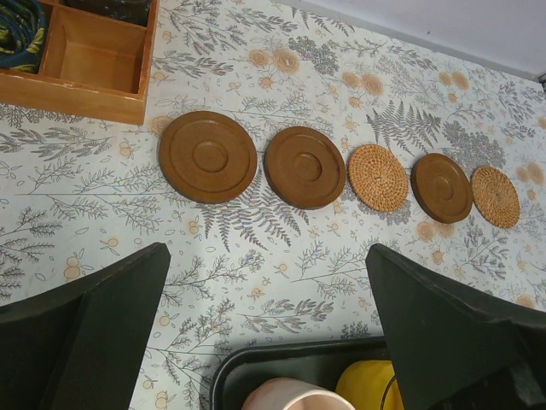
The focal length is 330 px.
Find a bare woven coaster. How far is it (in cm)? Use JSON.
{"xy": [378, 177], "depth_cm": 45.4}
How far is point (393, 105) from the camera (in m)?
0.52
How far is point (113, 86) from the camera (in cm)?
36.1
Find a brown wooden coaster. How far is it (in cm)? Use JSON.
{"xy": [207, 153], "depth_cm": 37.3}
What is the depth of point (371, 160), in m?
0.46
